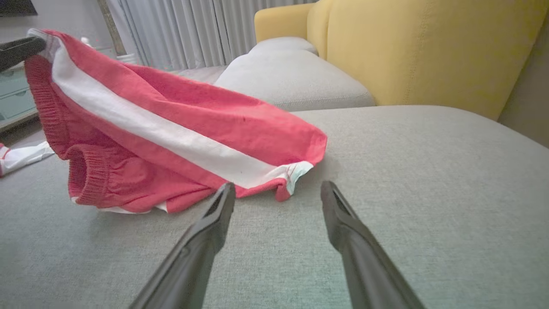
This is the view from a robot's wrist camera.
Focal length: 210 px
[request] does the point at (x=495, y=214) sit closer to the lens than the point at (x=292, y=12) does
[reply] yes
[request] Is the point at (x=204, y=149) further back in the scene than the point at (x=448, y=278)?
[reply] yes
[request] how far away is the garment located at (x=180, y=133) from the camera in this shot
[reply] about 20.2 cm
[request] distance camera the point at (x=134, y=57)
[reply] about 279.5 cm
